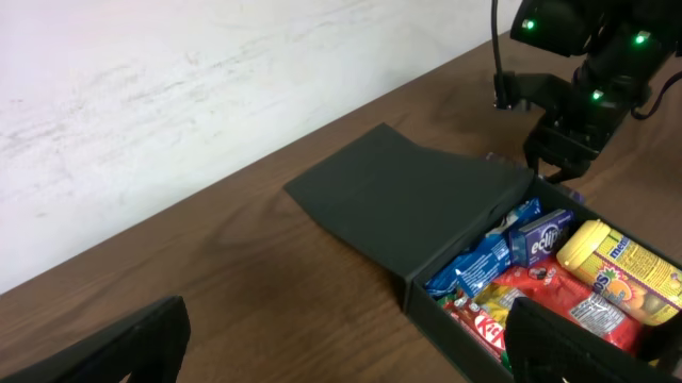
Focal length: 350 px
[request] how far till the fingertips are even with the container at (629, 276)
[A] 17 centimeters
[B] 27 centimeters
[reply] [A]
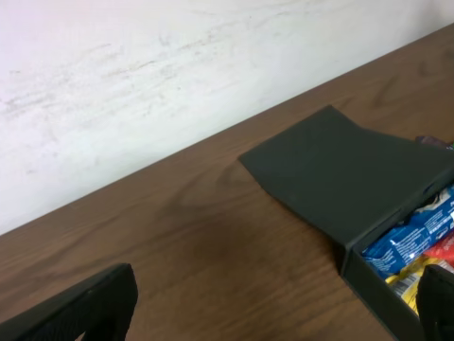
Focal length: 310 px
[request] how far till the fingertips are even with the blue packet at (392, 252)
[A] 20 centimeters
[B] 10 centimeters
[reply] [A]
